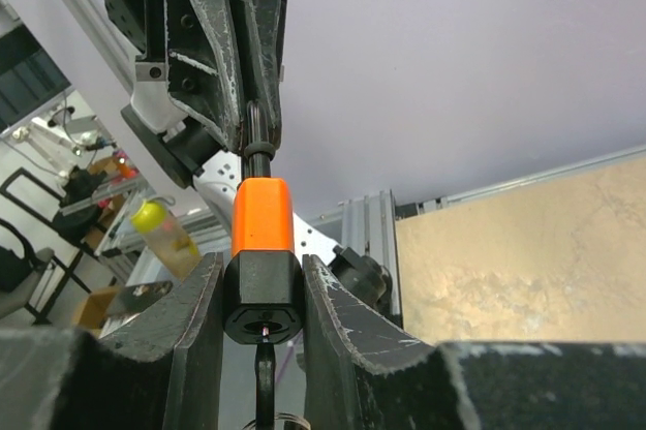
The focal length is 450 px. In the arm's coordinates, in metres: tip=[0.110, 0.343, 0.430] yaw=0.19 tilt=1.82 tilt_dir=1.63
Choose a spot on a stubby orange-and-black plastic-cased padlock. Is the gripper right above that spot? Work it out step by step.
Stubby orange-and-black plastic-cased padlock: at (265, 300)
Where the gripper would land: (266, 267)
Offset right in the image ≈ 0.006 m
Offset up in the image ≈ -0.029 m
Image right, in the arm's axes = (cos(yaw), sin(yaw)) = (cos(0.19), sin(0.19)) = (0.982, 0.189)
Image up, in the arm's axes = (-sin(yaw), cos(yaw)) = (-0.189, 0.982)
Move = offset right × image right + offset up × image up = 0.006 × (0.982, 0.189) + (-0.029) × (-0.189, 0.982) = (0.011, -0.027) m
Target = tip + move = (0.110, 0.343) + (0.011, -0.027) = (0.121, 0.316) m
Distance to move = √(0.011² + (-0.027)²) = 0.029 m
Lined up (within 0.02 m)? 0.029 ≥ 0.02, so no
